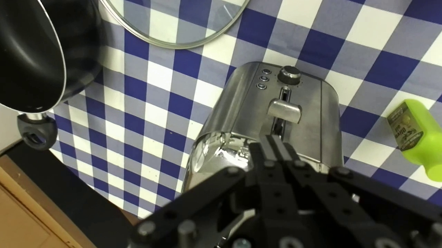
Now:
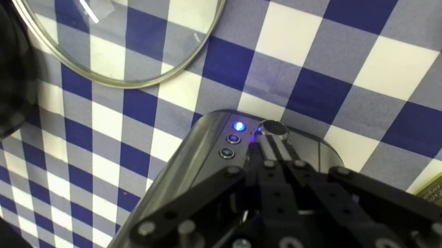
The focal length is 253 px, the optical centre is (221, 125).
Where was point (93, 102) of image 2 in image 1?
[149, 61]
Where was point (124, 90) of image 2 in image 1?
[175, 50]
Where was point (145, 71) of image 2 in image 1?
[193, 35]
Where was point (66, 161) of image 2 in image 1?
[123, 110]
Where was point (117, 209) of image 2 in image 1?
[164, 146]
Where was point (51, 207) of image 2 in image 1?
[107, 149]
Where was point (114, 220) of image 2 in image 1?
[160, 156]
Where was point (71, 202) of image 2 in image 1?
[124, 144]
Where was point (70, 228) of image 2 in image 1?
[122, 166]
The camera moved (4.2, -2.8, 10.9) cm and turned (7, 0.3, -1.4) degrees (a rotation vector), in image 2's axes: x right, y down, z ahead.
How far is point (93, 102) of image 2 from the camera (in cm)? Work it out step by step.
Match in image 1: (149, 61)
Lens distortion: small
Corrected for the turn = (149, 61) rotated by (-7, -0.3, 1.4) degrees = (150, 91)
Shift in x = 150 - 93 = 57 px
Pixels from centre = 150 - 221 = -71 px
Depth = (focal length * move right - pixels from centre * move ahead) / shift = (253 * 4.2 - (-71) * 10.9) / 57 = (1062.6 - (-773.9)) / 57 = 1836.5 / 57 = 32.2 cm
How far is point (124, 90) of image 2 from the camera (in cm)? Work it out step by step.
Match in image 1: (175, 50)
Lens distortion: small
Corrected for the turn = (175, 50) rotated by (-7, -0.3, 1.4) degrees = (176, 81)
Shift in x = 176 - 124 = 52 px
Pixels from centre = 176 - 221 = -45 px
Depth = (focal length * move right - pixels from centre * move ahead) / shift = (253 * 4.2 - (-45) * 10.9) / 52 = (1062.6 - (-490.5)) / 52 = 1553.1 / 52 = 29.9 cm
